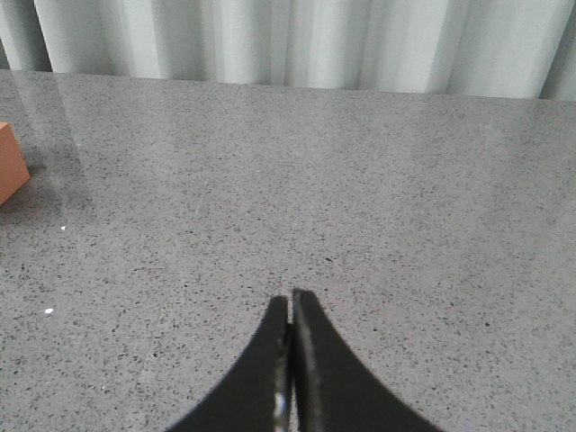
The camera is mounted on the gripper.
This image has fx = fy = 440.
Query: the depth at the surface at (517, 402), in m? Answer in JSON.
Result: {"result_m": 0.278}
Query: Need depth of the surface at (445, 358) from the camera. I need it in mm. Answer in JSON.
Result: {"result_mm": 301}
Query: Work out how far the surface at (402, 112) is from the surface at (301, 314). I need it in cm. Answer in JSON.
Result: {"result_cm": 54.9}
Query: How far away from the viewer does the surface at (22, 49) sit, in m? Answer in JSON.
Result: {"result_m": 0.648}
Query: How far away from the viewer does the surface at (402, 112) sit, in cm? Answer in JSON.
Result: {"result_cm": 60.4}
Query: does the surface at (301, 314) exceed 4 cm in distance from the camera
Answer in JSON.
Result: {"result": true}
